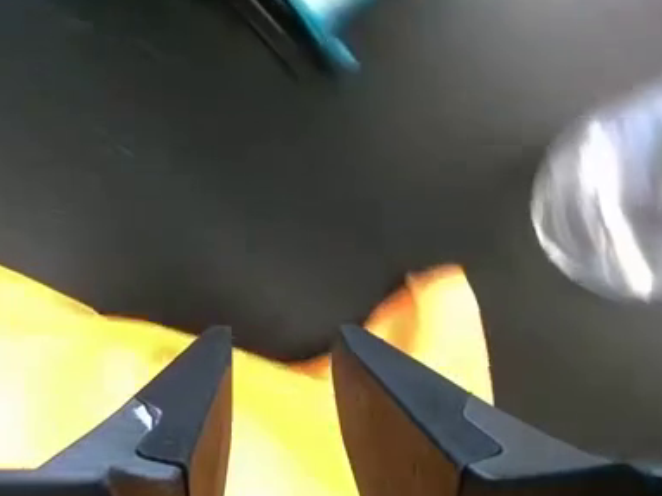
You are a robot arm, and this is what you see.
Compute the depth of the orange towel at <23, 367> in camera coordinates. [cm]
Roughly 19.9 centimeters from the viewpoint.

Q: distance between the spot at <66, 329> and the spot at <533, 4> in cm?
Around 26.9 centimeters, point to point.

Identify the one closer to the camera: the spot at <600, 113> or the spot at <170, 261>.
Closer: the spot at <170, 261>

